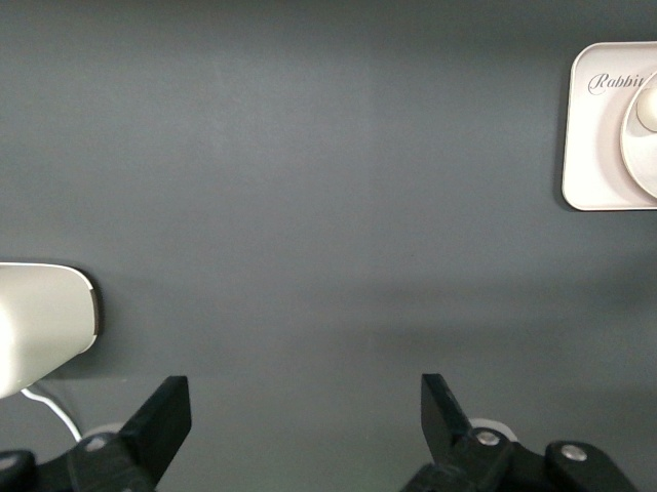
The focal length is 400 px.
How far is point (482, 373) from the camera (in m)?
0.603
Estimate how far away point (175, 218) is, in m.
0.567
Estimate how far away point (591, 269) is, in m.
0.577
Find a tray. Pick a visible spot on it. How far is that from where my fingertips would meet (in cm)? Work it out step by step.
Where the fingertips would meet: at (306, 400), depth ≈ 16.4 cm
Tray: at (589, 154), depth ≈ 54.9 cm
Forward = object depth − fingertip depth = 54.9 − 16.4 = 38.5 cm
Right of the fingertips ≈ 37.0 cm
Down from the fingertips ≈ -19.6 cm
Distance = √(forward² + right² + down²) = √(38.5² + 37.0² + (-19.6)²) = 56.9 cm
